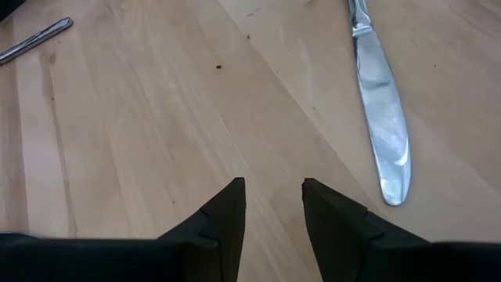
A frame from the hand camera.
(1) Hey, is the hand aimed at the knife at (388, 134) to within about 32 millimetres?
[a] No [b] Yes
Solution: a
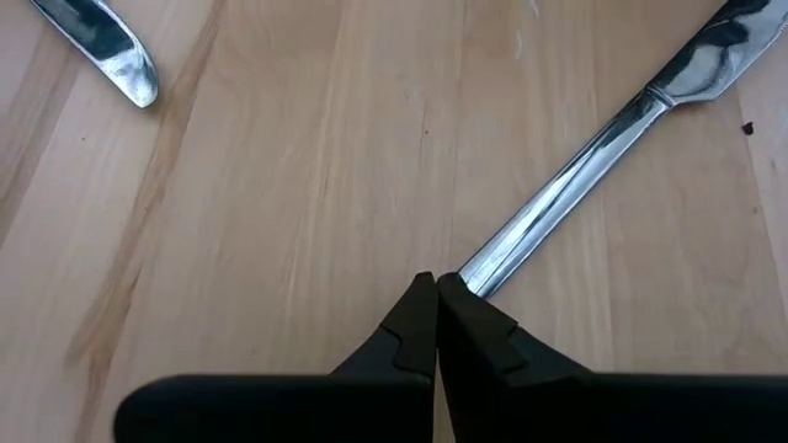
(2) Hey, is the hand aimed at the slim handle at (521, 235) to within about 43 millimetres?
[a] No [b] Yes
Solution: b
